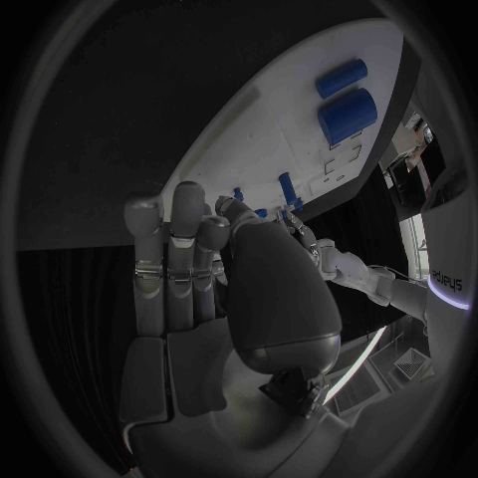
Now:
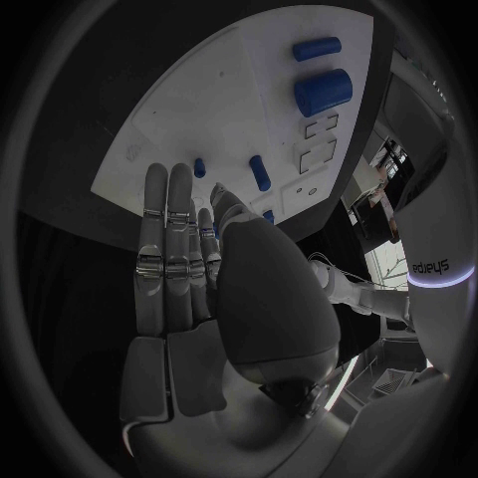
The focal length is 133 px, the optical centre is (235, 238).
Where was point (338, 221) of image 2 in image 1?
[373, 182]
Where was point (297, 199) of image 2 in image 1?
[324, 185]
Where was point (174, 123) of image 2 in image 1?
[214, 175]
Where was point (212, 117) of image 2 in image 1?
[244, 163]
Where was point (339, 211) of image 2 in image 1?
[375, 173]
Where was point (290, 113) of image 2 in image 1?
[314, 131]
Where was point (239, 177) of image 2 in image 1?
[270, 187]
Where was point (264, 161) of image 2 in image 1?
[291, 176]
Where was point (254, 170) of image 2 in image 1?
[282, 185]
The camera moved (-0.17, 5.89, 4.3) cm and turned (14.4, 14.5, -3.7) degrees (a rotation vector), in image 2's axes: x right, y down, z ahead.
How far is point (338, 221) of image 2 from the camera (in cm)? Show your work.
Match in image 1: (373, 182)
Lens distortion: too large to triangulate
Depth by eye ≈ 119.9 cm
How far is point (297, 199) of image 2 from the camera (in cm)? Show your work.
Match in image 1: (324, 185)
Lens distortion: too large to triangulate
Depth by eye ≈ 29.4 cm
